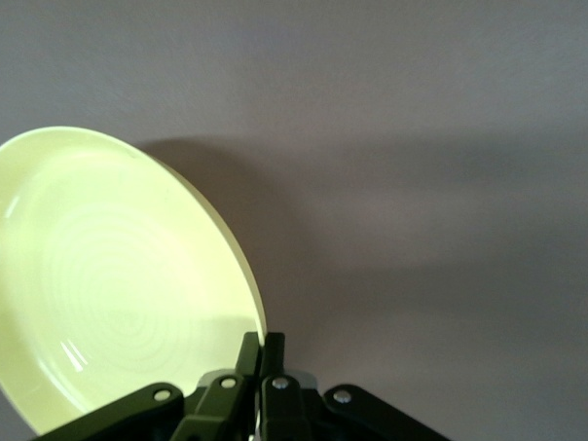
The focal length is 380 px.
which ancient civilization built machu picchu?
the inca
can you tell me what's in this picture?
a pale yellow-green round plate is at the tips of a black gripper, in front of a plain grey surface with shadows on it.
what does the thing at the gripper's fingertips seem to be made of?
glossy plastic or ceramic
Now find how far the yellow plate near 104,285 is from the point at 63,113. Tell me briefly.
approx 109 millimeters
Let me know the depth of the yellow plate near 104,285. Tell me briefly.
Approximately 204 millimeters.
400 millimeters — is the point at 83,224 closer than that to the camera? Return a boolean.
True
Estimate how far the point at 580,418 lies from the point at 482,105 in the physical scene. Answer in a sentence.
It's about 229 millimeters.
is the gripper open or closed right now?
it looks closed, with its fingertips nearly together.
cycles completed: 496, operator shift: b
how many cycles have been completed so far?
496 cycles have been completed.
